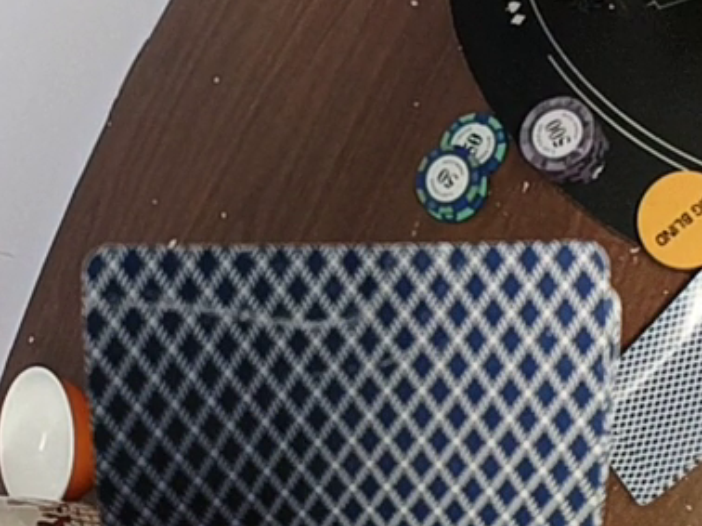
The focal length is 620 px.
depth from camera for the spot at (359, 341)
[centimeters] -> 6.3 cm.
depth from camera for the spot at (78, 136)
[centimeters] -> 56.4 cm.
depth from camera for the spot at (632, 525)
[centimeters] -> 25.7 cm.
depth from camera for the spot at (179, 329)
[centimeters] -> 6.3 cm.
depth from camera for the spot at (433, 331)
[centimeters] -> 6.2 cm.
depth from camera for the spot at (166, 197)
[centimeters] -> 48.5 cm.
